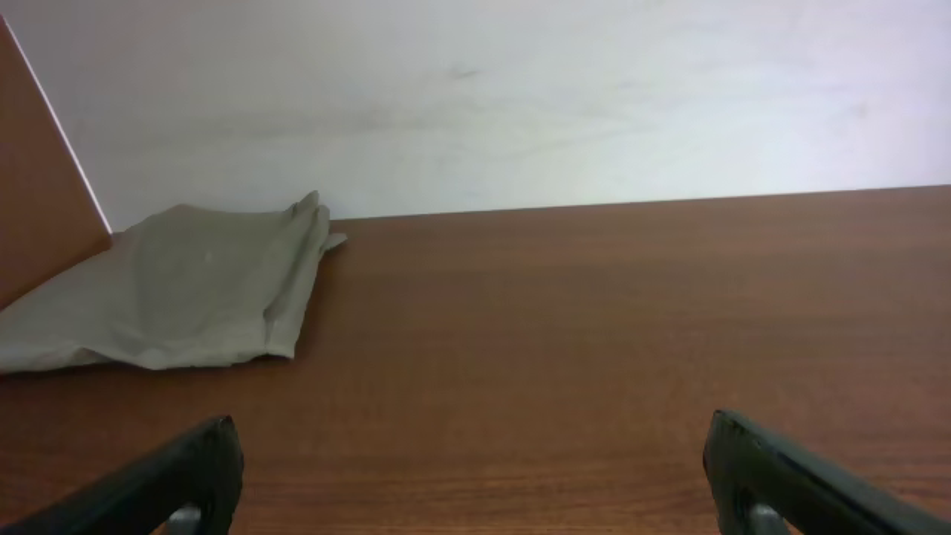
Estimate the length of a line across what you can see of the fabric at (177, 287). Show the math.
Physical span ≈ 26.9 cm
Opposite edges: (11, 304), (315, 274)
Span in pixels = √((315 - 11)² + (304 - 274)²) = 305 px
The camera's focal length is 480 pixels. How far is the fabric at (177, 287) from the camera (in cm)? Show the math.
Depth = focal length × physical span / span in pixels = 480 × 26.9 / 305 = 42.3 cm
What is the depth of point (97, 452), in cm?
33.0
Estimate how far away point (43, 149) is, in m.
0.58
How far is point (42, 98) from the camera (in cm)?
58.6
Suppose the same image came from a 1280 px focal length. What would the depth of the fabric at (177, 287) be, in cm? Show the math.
Depth = focal length × physical span / span in pixels = 1280 × 26.9 / 305 = 112.9 cm
